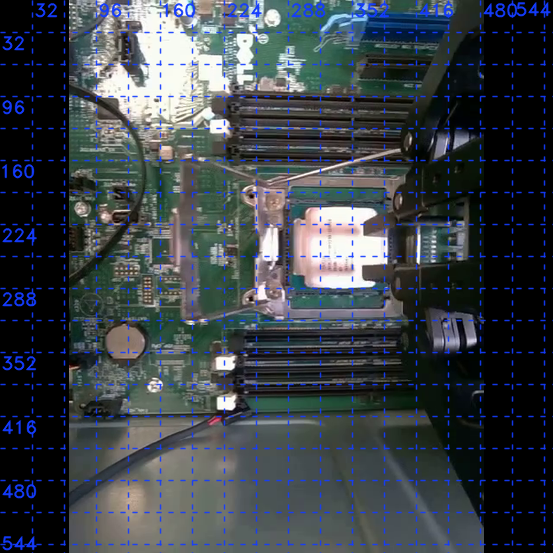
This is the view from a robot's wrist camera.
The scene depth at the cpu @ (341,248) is 18 cm.
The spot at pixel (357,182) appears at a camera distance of 18 cm.
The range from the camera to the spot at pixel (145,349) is 18 cm.
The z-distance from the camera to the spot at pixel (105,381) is 18 cm.
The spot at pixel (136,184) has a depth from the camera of 18 cm.
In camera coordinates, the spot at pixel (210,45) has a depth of 18 cm.
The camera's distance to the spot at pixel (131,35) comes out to 17 cm.
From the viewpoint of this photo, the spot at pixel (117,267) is 18 cm away.
